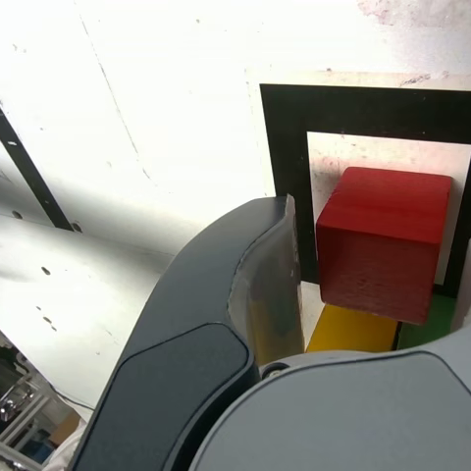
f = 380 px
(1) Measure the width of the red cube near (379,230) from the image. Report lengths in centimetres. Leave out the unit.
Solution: 4.0
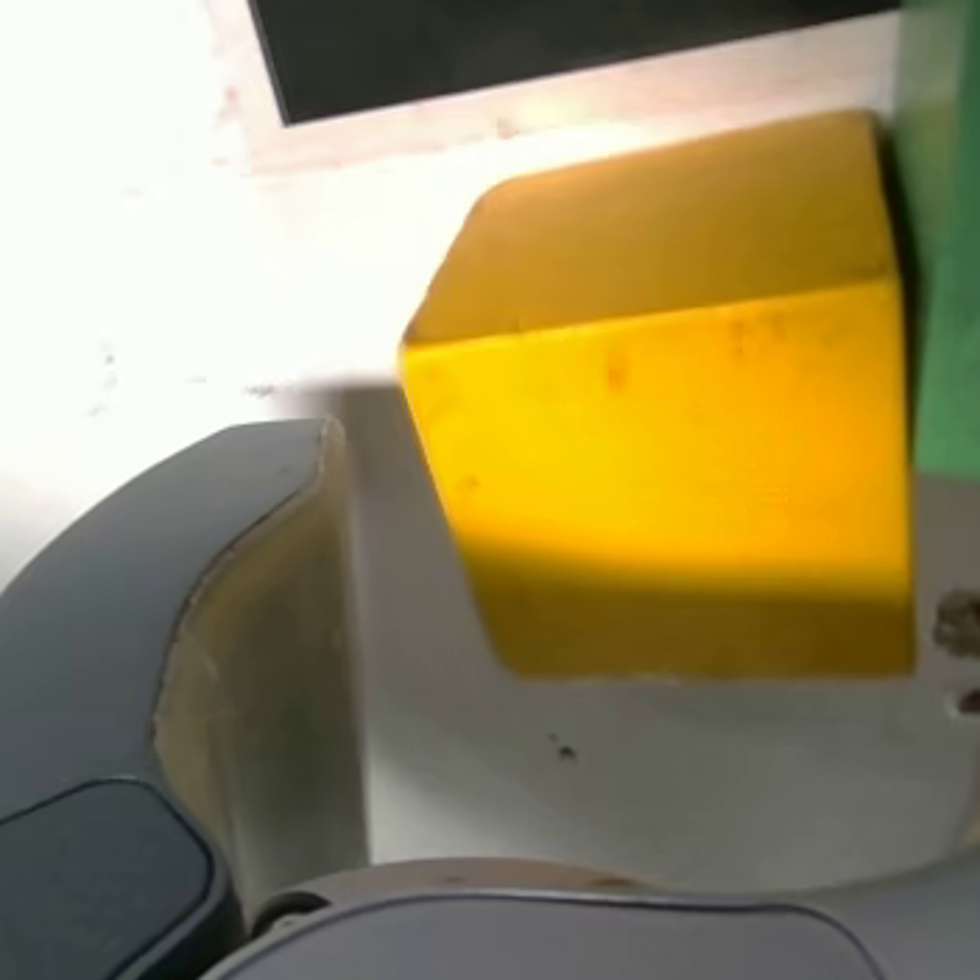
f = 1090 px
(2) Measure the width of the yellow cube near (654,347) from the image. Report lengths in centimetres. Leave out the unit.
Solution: 3.9
